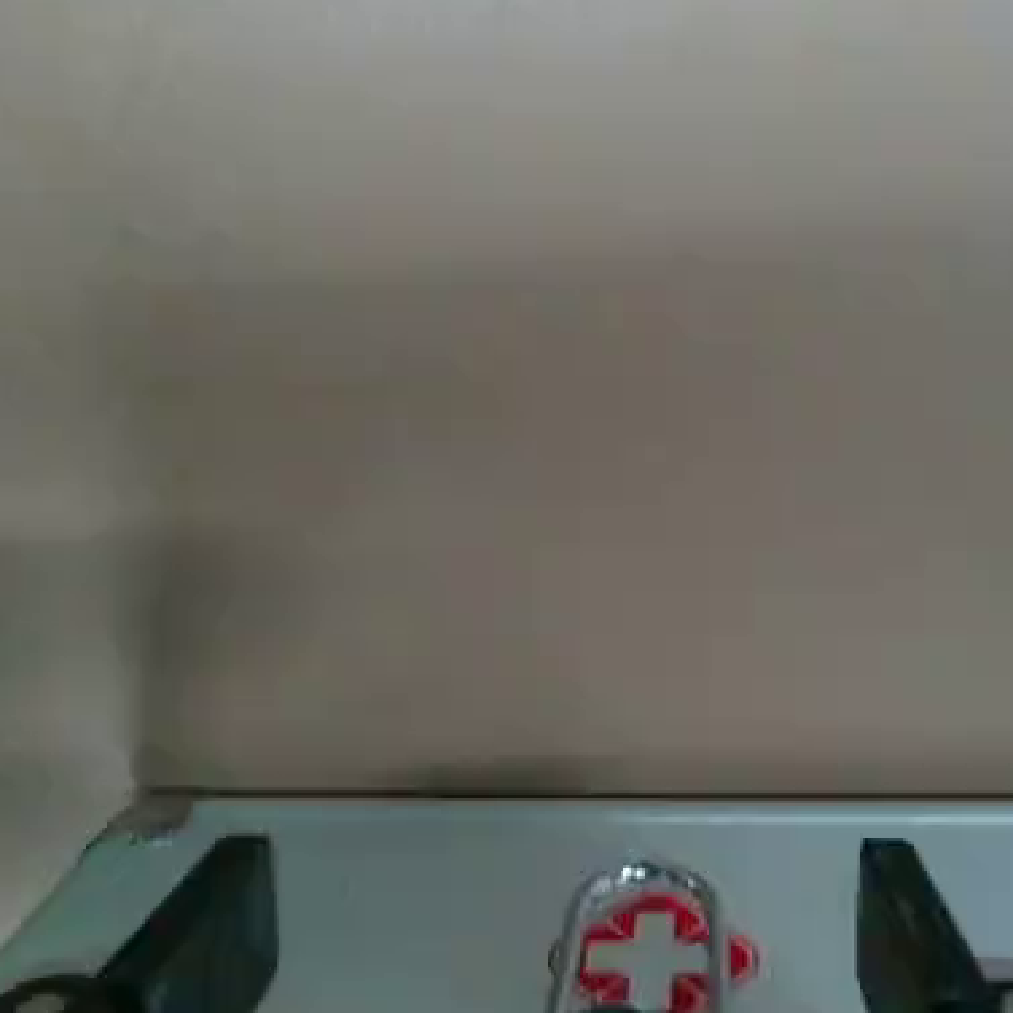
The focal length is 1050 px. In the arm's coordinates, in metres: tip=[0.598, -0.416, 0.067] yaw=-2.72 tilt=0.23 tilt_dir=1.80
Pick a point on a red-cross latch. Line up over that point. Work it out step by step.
Red-cross latch: at (651, 960)
Where the gripper would land: (608, 648)
Error right in the image: about 0.011 m
Error up in the image: about -0.027 m
Image right, in the arm's axes = (cos(yaw), sin(yaw)) = (cos(-2.72), sin(-2.72)) = (-0.912, -0.409)
Image up, in the arm's axes = (-sin(yaw), cos(yaw)) = (0.409, -0.912)
Move = error right * image right + error up * image up = 0.011 * (-0.912, -0.409) + (-0.027) * (0.409, -0.912) = (-0.021, 0.020) m
Target = tip + move = (0.598, -0.416) + (-0.021, 0.020) = (0.577, -0.396) m
Length of the move = sqrt((-0.021)^2 + 0.020^2) = 0.029 m
Lined up already (within 0.02 m)? 0.029 >= 0.02, so no
